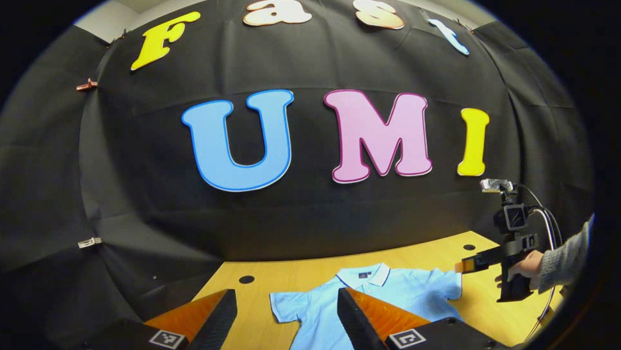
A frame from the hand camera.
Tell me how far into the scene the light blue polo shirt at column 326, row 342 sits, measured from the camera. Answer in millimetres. About 284 millimetres from the camera.
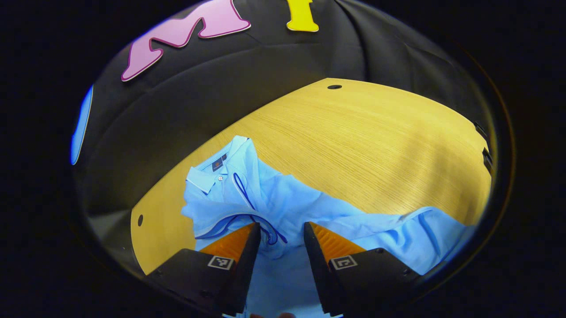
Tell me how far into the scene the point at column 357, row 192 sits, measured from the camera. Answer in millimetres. About 149 millimetres from the camera.
